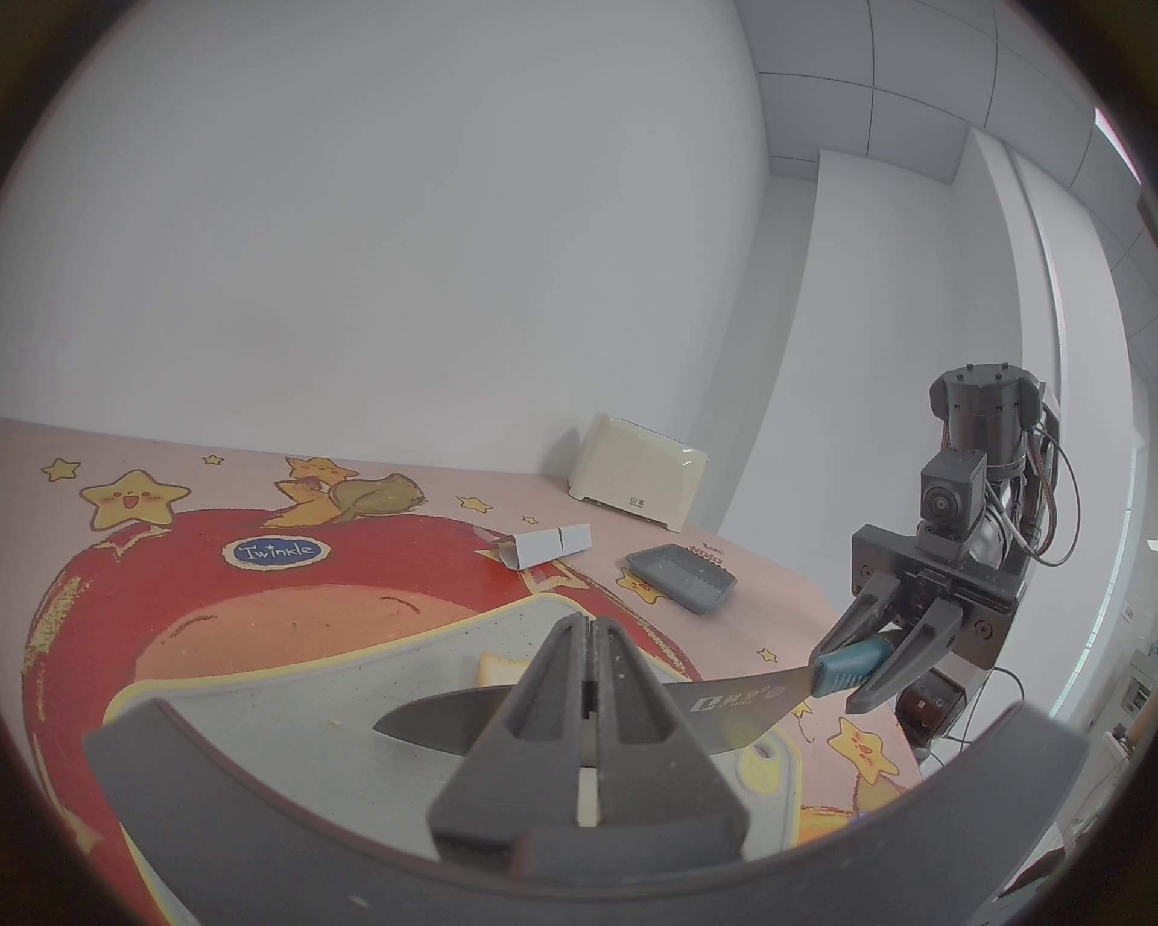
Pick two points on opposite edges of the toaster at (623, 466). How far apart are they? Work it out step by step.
Actual size ~ 23.4 cm
Endpoints: (580, 451), (695, 493)
Size in the image = sqrt((695 - 580)**2 + (493 - 451)**2) = 122 px
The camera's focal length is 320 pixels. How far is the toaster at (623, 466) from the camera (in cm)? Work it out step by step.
Distance = focal length * actual size / size in the image = 320 * 23.4 / 122 = 61.4 cm
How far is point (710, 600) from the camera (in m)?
0.311
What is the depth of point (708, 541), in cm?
61.1
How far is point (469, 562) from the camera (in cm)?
23.4
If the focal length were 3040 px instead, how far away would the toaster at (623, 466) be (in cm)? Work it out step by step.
Distance = focal length * actual size / size in the image = 3040 * 23.4 / 122 = 583.1 cm
